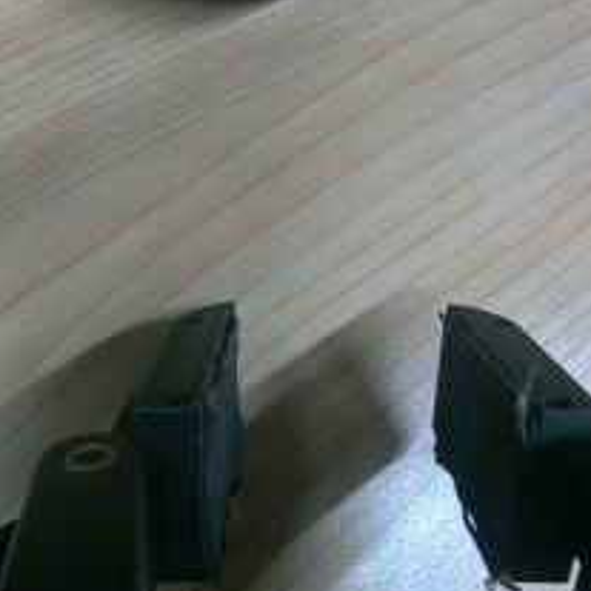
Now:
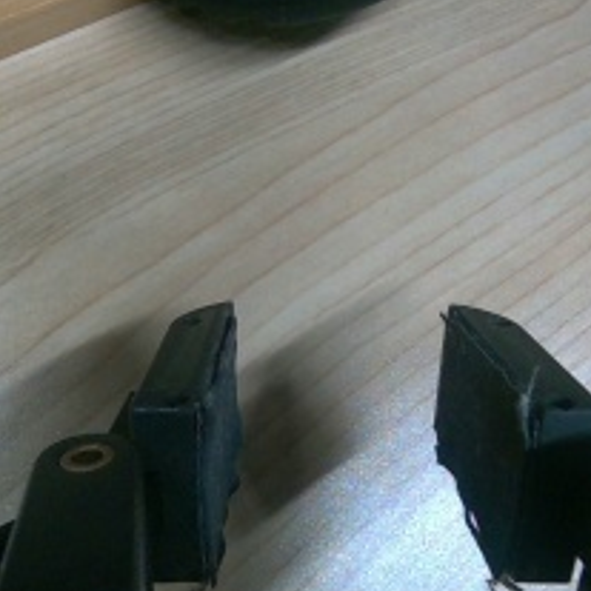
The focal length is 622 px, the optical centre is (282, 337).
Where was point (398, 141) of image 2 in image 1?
[373, 106]
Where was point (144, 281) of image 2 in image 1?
[84, 270]
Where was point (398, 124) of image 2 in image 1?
[373, 86]
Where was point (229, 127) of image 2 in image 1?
[181, 92]
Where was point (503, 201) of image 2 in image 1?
[492, 171]
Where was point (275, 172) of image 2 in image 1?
[233, 143]
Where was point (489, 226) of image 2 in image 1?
[476, 200]
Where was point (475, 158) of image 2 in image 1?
[460, 123]
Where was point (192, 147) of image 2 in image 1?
[138, 116]
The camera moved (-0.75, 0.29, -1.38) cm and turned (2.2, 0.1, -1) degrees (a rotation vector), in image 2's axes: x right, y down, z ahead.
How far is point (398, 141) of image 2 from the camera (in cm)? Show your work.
Match in image 1: (373, 106)
Lens distortion: small
Without the rotation = (373, 106) rotated by (-2.2, -0.1, 1) degrees = (374, 134)
Disparity in x = 374 - 398 = -24 px
Pixels from centre = 374 - 282 = 92 px
Depth = (focal length * move right - pixels from centre * move ahead) / disparity = (622 * (-0.75) - 92 * (-1.38)) / (-24) = (-466.5 - (-126.96)) / (-24) = -339.54 / (-24) = 14.1 cm
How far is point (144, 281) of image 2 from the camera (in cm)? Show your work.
Match in image 1: (84, 270)
Lens distortion: small
Without the rotation = (84, 270) rotated by (-2.2, -0.1, 1) degrees = (84, 291)
Disparity in x = 84 - 144 = -60 px
Pixels from centre = 84 - 282 = -198 px
Depth = (focal length * move right - pixels from centre * move ahead) / disparity = (622 * (-0.75) - (-198) * (-1.38)) / (-60) = (-466.5 - 273.24) / (-60) = -739.74 / (-60) = 12.3 cm
